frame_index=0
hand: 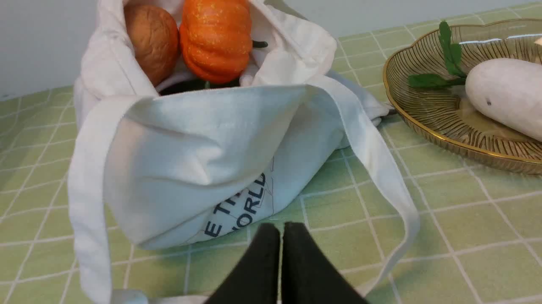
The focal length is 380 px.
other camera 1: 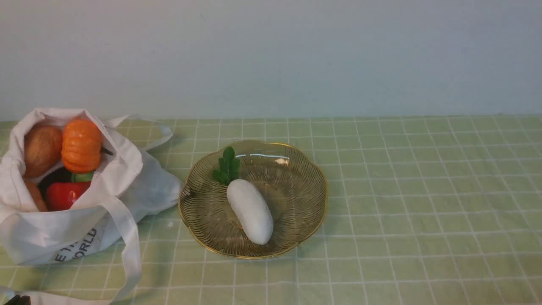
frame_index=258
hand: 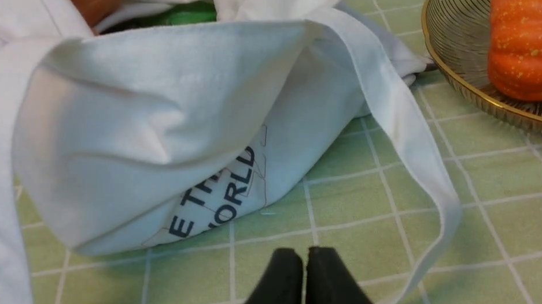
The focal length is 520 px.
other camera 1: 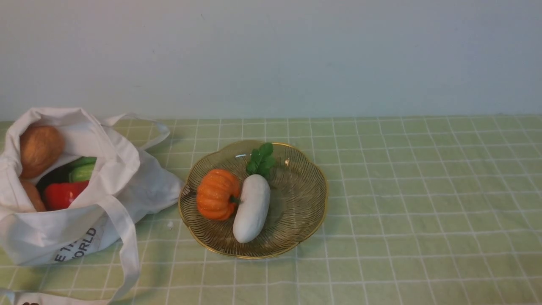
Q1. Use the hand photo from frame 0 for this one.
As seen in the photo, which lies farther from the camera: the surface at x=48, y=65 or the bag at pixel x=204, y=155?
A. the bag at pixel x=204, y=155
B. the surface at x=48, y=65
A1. B

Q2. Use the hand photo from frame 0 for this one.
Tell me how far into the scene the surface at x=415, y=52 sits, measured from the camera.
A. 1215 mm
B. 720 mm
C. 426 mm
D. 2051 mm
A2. C

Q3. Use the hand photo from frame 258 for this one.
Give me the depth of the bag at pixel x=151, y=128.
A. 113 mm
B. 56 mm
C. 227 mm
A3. C

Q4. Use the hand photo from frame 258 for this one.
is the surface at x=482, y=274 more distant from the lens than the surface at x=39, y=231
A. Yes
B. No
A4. B

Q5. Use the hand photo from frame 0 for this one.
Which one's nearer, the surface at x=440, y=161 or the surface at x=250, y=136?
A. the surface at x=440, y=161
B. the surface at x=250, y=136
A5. B

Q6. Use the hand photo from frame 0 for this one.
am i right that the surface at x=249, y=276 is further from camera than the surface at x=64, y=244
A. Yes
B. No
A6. B

